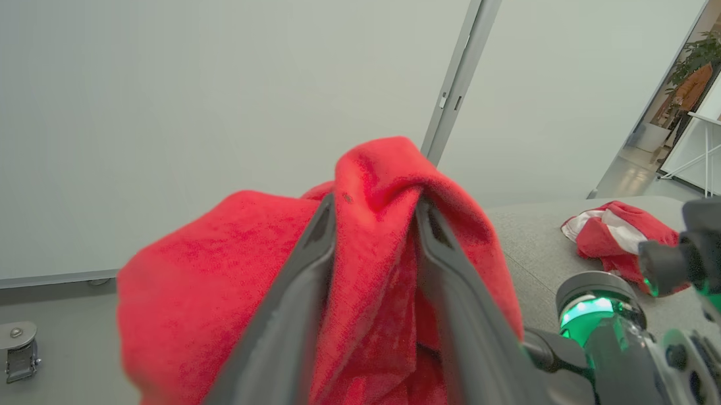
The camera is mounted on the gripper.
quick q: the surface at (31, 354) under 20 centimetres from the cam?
no
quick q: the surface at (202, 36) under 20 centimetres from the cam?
no
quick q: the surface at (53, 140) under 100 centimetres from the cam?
yes
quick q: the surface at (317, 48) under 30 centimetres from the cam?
no
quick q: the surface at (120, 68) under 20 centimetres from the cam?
no
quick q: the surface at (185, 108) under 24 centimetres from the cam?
no
